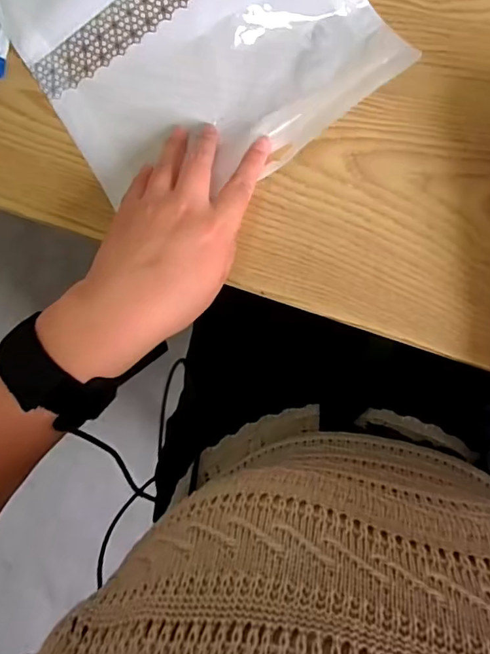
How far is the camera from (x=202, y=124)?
347mm

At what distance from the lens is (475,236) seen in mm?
319

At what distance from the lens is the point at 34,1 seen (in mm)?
352

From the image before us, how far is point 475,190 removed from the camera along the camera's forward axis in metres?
0.316

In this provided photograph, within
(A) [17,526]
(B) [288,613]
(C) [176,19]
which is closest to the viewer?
(B) [288,613]

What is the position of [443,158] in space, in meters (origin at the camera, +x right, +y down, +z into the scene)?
(0.138, -0.119, 0.318)

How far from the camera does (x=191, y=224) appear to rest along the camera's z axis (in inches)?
11.70

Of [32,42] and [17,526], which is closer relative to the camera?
[32,42]

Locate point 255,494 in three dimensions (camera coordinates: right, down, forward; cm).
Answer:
(0.6, 7.0, 24.3)

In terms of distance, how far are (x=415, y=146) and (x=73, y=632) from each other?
315 mm

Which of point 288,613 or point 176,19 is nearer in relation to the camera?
point 288,613

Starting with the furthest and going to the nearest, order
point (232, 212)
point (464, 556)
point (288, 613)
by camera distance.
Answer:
point (232, 212)
point (464, 556)
point (288, 613)

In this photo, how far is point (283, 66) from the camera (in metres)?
0.332

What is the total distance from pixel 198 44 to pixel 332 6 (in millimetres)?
104

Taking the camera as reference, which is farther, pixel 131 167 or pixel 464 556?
pixel 131 167

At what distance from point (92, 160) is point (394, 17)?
245 mm

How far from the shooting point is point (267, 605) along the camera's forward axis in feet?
0.663

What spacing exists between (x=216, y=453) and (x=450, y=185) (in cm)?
30.9

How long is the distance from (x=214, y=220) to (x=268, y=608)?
0.194 metres

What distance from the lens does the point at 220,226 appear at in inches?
11.91

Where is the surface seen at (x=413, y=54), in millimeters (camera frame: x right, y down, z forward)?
(112, -181, 292)

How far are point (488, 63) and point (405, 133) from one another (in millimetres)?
77

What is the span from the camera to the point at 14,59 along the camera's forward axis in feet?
1.209
